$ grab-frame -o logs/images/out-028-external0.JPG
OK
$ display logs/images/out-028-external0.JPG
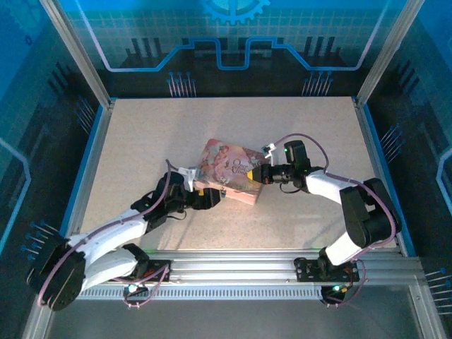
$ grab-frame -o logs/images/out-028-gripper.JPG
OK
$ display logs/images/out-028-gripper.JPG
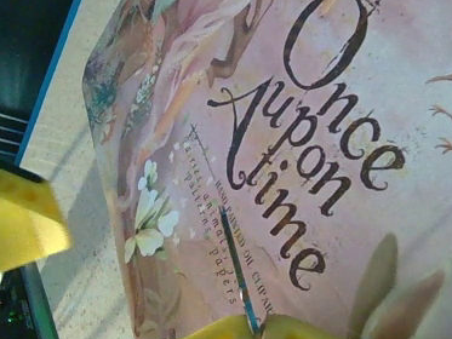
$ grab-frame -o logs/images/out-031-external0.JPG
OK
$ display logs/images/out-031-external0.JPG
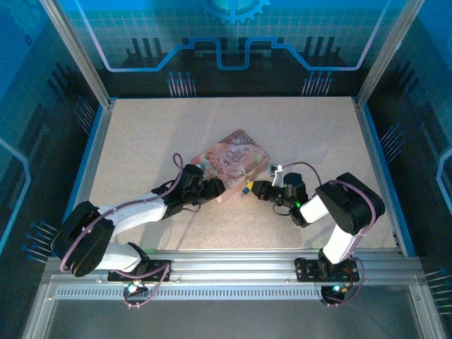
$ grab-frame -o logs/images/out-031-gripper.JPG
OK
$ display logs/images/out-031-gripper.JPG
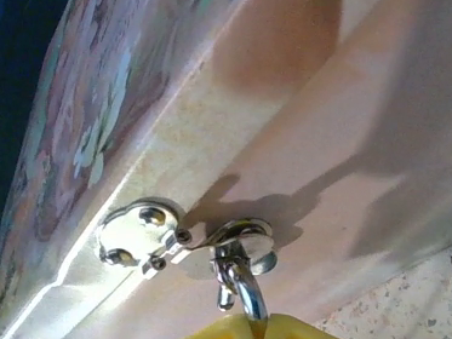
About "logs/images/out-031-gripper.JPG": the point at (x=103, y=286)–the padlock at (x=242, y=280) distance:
33 mm
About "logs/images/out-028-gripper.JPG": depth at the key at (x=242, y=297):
118 mm
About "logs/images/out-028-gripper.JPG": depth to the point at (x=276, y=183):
116 mm
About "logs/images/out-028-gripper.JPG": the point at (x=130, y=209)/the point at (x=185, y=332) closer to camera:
The point at (x=185, y=332)
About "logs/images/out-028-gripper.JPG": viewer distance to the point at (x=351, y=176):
98 mm
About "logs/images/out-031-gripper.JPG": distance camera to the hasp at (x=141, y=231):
85 mm
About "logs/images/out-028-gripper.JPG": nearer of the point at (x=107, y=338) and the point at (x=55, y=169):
The point at (x=107, y=338)
